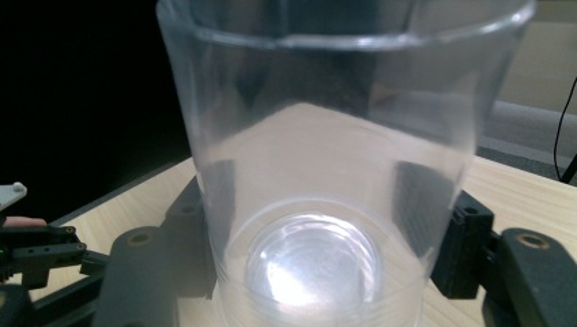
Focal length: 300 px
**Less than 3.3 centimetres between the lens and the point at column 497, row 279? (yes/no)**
no

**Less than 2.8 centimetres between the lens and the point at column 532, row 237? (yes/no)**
no

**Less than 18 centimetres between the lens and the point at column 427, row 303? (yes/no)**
no

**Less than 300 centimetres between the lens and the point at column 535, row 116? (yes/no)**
yes

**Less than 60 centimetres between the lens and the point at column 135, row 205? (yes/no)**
yes

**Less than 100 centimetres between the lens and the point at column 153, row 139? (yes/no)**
yes

